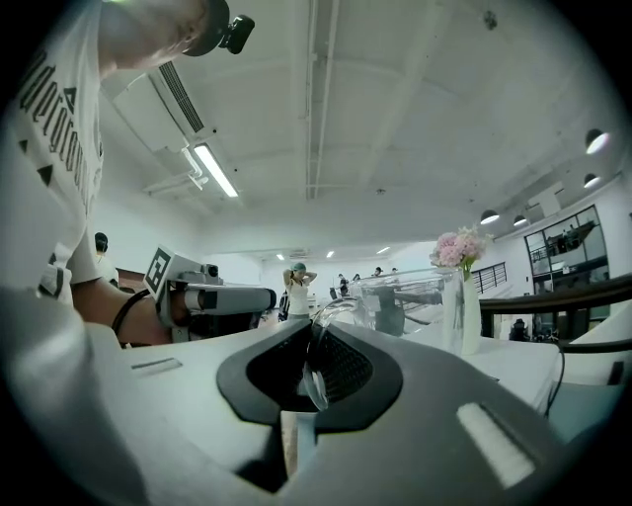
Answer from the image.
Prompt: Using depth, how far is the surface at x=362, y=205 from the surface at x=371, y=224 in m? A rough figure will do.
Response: Estimated: 0.6 m.

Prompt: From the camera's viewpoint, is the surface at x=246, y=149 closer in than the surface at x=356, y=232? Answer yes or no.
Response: Yes

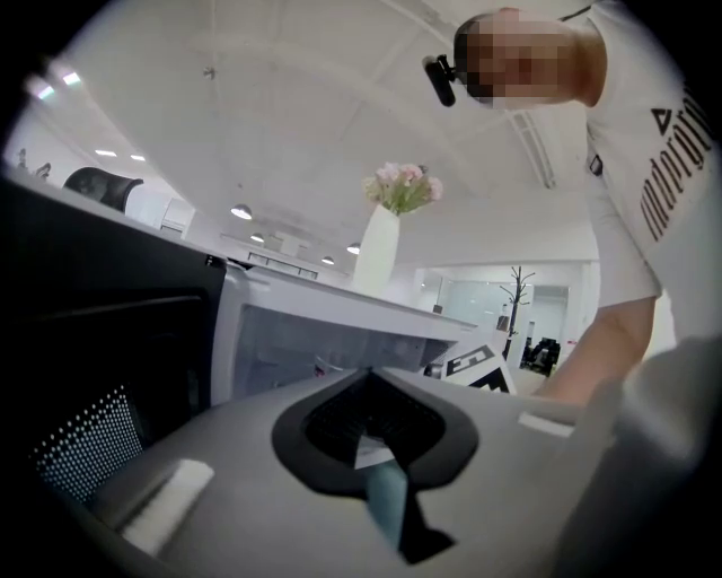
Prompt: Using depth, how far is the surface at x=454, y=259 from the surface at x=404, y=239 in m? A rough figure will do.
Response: Estimated: 1.7 m.

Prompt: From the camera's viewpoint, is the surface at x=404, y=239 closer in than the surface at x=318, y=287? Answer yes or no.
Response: No

